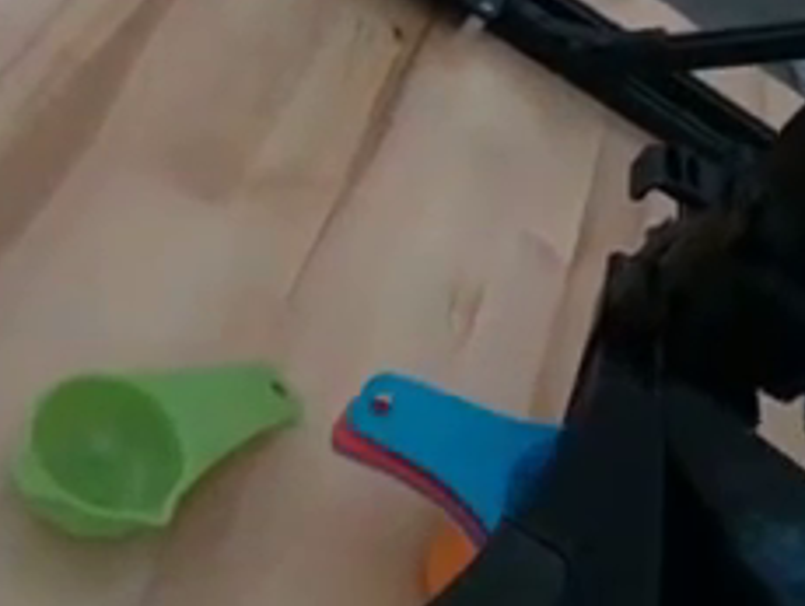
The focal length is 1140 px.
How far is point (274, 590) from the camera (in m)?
0.447
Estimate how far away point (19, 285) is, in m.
0.465
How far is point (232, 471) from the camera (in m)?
0.468
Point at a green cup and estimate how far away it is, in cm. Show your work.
Location: (131, 432)
Endpoints: (14, 463), (244, 446)
Size in pixels = sqrt((244 - 14)^2 + (463 - 446)^2) = 231 px
Physical size ≈ 8.7 cm
Depth = focal length * physical size / size in pixels = 1140 * 8.7 / 231 = 42.9 cm
